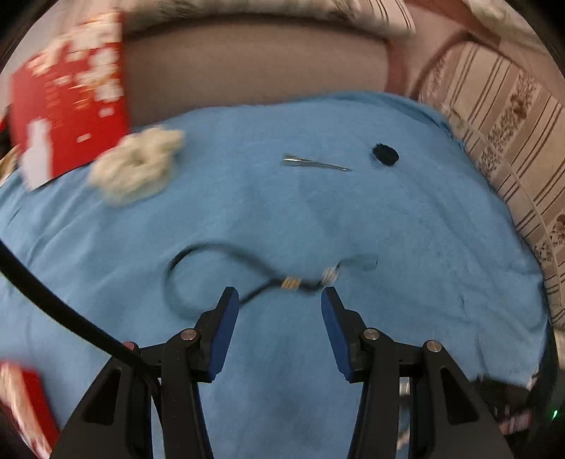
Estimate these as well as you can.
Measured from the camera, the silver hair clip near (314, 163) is 25 cm away.
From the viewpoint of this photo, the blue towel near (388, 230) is 21 cm away.
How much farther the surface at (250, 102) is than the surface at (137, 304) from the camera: 20 cm.
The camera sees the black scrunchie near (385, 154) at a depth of 25 cm.
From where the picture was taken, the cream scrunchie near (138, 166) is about 19 cm away.
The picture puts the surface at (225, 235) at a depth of 19 cm.
